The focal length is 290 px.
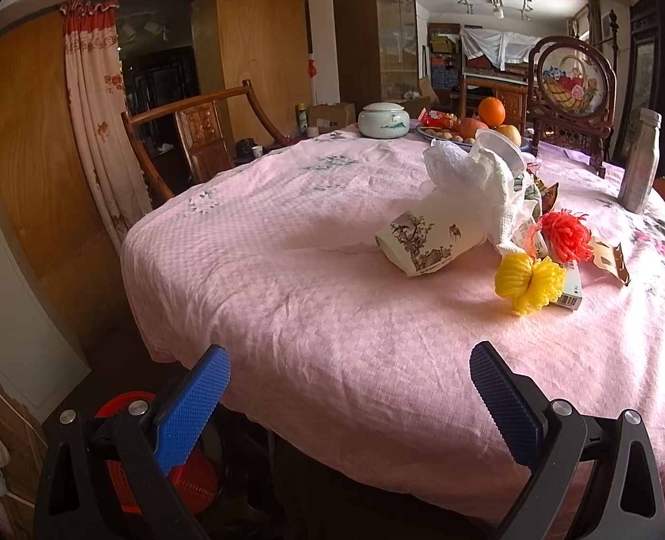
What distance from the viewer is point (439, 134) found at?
62.4 centimetres

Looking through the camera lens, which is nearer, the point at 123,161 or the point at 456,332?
the point at 456,332

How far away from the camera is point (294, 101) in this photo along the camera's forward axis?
7.587 ft

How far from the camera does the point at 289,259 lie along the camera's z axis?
0.278 m

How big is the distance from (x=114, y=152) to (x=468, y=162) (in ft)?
5.743

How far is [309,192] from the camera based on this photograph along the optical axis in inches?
16.70

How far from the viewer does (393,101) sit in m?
2.326

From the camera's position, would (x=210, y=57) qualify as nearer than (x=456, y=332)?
No

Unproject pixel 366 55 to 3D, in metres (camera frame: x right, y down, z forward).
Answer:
(0.266, -1.861, 2.018)

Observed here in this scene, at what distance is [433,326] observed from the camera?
0.192 meters

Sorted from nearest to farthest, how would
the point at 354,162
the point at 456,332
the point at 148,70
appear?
the point at 456,332, the point at 354,162, the point at 148,70

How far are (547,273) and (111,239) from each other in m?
1.870

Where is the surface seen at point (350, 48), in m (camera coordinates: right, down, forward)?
(0.131, -1.960, 2.038)

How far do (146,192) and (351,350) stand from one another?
186.0 cm

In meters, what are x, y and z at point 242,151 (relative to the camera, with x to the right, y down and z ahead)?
(-0.670, -0.859, 1.946)

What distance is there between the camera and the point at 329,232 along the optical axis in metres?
0.322

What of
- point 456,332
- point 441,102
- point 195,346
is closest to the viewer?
point 456,332

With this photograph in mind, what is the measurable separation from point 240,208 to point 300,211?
0.093 metres

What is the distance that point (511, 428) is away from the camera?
0.218 feet

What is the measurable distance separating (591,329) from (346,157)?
0.511 meters

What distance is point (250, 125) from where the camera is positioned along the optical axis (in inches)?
79.63

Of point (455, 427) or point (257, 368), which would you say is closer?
point (455, 427)

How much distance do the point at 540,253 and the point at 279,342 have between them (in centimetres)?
22.6
